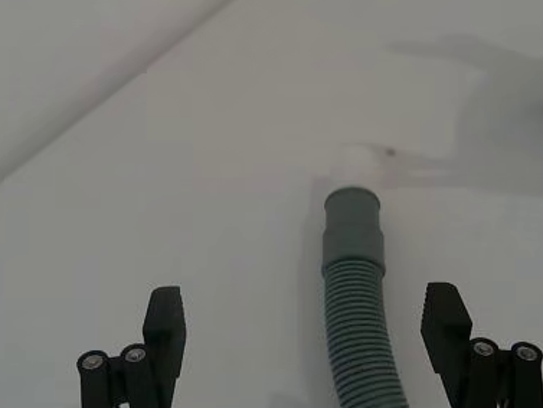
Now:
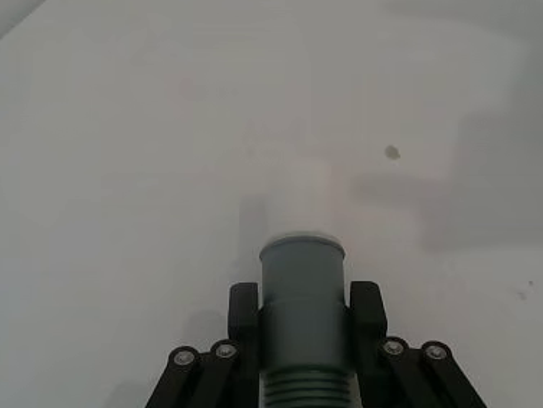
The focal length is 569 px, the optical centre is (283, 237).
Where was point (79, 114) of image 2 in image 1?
[189, 132]
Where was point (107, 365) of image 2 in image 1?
[206, 269]
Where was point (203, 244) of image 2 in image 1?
[267, 206]
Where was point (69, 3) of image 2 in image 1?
[182, 68]
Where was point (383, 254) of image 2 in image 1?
[384, 214]
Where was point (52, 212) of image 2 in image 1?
[172, 186]
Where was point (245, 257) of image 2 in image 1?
[294, 214]
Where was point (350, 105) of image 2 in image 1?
[366, 129]
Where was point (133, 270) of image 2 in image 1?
[222, 219]
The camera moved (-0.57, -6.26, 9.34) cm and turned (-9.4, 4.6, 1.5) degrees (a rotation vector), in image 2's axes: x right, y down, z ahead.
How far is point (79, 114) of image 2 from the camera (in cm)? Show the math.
In image 1: (189, 132)
Lens distortion: small
Without the rotation = (189, 132) rotated by (9.4, -4.6, -1.5) degrees = (132, 32)
Parallax in y = 32 − 114 = -82 px
Pixels from centre = 32 − 237 = -205 px
Depth = (focal length × move down − pixels from centre × move ahead) / parallax = (569 × (-6.26) − (-205) × 9.34) / (-82) = (-3561.94 − (-1914.7)) / (-82) = -1647.24 / (-82) = 20.1 cm
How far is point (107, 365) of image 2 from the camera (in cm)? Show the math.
In image 1: (206, 269)
Lens distortion: small
Without the rotation = (206, 269) rotated by (9.4, -4.6, -1.5) degrees = (158, 178)
Parallax in y = 178 − 365 = -187 px
Pixels from centre = 178 − 237 = -59 px
Depth = (focal length × move down − pixels from centre × move ahead) / parallax = (569 × (-6.26) − (-59) × 9.34) / (-187) = (-3561.94 − (-551.06)) / (-187) = -3010.88 / (-187) = 16.1 cm
